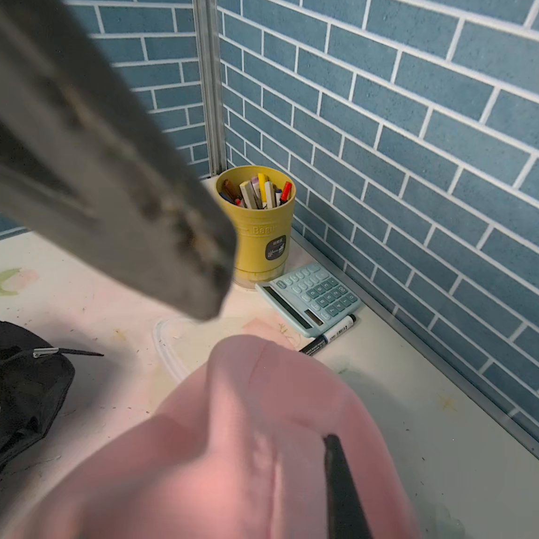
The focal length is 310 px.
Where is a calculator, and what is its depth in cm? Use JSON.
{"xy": [306, 294], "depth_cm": 51.8}
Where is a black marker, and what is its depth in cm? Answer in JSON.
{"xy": [343, 325], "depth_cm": 49.8}
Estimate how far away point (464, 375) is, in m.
0.492
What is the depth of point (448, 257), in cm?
43.4
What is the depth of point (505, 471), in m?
0.398
